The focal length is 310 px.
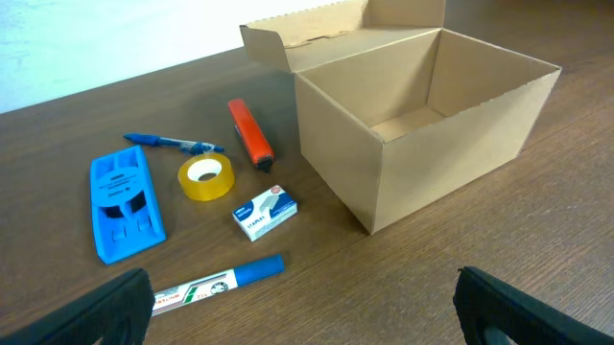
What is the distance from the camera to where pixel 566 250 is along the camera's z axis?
0.25 meters

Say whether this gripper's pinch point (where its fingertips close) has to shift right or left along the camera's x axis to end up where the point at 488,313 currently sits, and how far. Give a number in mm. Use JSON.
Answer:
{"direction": "right", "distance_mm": 48}

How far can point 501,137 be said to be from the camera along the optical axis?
0.922 ft

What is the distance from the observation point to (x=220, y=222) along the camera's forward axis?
29.5 centimetres

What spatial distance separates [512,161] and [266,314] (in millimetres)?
293

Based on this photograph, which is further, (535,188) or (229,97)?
(229,97)

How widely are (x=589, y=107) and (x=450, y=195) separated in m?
0.26

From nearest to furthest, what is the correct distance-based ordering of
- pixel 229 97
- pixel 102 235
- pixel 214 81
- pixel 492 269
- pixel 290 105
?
pixel 492 269 → pixel 102 235 → pixel 290 105 → pixel 229 97 → pixel 214 81

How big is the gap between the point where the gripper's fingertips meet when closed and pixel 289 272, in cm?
16.5

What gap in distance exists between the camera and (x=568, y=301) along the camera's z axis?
0.729 feet

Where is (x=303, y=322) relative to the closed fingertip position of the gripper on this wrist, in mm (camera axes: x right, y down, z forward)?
(-2, 74, 128)

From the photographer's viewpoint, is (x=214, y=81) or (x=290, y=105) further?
(x=214, y=81)

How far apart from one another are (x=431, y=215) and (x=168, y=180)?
0.900ft

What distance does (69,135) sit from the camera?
0.42 meters

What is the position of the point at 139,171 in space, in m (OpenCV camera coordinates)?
(-0.170, -0.002, 0.313)

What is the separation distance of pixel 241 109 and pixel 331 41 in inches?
5.38

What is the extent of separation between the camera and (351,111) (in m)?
0.36

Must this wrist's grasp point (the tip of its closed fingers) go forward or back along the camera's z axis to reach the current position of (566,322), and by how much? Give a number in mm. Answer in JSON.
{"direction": "back", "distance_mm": 33}

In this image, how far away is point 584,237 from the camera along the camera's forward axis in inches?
10.18

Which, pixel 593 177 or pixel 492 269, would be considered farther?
pixel 593 177

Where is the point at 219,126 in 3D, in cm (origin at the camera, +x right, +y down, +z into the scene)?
(-11.7, -6.1, 41.1)

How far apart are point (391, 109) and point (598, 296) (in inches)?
10.15

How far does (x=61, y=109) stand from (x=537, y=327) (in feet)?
1.99

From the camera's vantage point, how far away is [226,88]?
487 millimetres

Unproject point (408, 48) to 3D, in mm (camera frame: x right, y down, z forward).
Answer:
(110, -138, 342)

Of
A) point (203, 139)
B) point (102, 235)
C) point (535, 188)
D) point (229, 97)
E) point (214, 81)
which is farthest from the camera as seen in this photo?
point (214, 81)

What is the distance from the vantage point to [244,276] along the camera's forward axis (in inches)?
9.40
